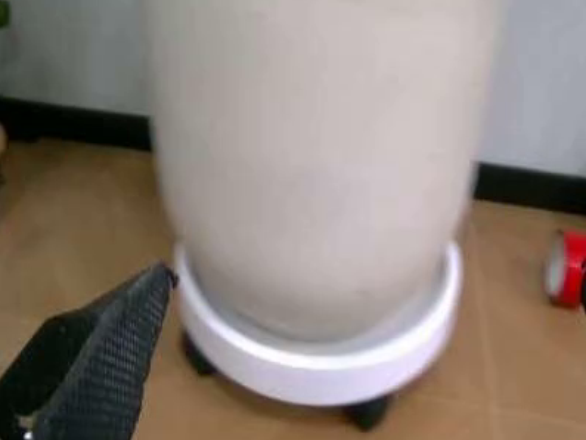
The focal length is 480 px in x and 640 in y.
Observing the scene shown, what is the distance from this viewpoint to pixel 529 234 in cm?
87.7

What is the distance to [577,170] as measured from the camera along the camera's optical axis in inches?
35.95

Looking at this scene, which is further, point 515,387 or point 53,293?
point 53,293

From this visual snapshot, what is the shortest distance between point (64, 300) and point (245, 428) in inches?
14.40

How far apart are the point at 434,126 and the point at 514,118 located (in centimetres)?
60.0

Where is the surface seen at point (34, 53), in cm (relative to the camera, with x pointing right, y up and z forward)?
(-56.4, 27.1, 108.9)

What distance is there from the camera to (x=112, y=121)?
110.1 cm

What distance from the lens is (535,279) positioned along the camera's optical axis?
0.79 meters

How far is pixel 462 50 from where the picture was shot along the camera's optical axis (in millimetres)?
378

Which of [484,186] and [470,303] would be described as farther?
[484,186]

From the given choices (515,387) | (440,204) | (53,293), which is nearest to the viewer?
(440,204)

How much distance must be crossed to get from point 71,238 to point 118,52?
338 mm

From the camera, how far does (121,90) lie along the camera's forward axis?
108.7 cm

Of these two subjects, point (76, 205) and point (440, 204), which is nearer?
point (440, 204)

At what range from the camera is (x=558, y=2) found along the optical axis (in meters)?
0.81

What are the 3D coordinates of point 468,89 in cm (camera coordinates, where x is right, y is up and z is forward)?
(14.7, 8.1, 39.1)

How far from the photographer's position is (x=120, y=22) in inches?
40.36

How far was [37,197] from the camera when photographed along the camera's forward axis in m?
0.96

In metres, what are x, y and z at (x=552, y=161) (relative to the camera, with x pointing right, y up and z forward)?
(0.521, 0.088, 0.919)

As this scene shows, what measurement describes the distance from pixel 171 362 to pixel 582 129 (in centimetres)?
80.9

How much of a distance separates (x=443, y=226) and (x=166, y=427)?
1.298ft

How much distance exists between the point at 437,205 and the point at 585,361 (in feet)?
1.36

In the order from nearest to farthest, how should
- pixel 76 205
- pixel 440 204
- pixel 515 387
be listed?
pixel 440 204
pixel 515 387
pixel 76 205
